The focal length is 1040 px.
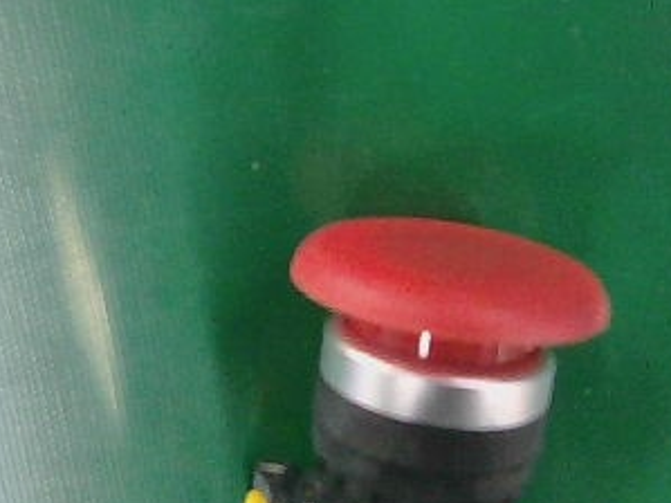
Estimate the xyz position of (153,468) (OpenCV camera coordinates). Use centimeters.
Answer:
(-2.7, 3.2, 15.7)

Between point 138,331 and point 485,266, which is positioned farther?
point 138,331

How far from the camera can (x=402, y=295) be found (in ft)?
0.41

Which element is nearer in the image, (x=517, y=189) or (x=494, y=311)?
(x=494, y=311)

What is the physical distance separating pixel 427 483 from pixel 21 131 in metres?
0.07

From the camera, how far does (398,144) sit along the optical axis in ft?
0.48

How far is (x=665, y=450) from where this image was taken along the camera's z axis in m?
0.16

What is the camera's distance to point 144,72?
141 mm

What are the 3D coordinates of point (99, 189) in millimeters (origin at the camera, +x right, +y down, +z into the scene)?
(-33, -9, 146)

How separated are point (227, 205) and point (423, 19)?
3.7 cm

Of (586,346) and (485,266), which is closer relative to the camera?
(485,266)

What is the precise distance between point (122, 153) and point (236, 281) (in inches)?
0.96

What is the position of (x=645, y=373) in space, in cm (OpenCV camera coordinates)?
(4.5, 1.8, 15.5)

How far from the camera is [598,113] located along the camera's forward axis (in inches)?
5.70

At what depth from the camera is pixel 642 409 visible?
0.16 metres

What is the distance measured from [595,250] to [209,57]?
0.200 ft

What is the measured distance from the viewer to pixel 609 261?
0.15 metres

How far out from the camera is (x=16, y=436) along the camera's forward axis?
0.509ft

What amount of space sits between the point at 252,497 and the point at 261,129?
50 millimetres

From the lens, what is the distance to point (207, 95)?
0.14 m
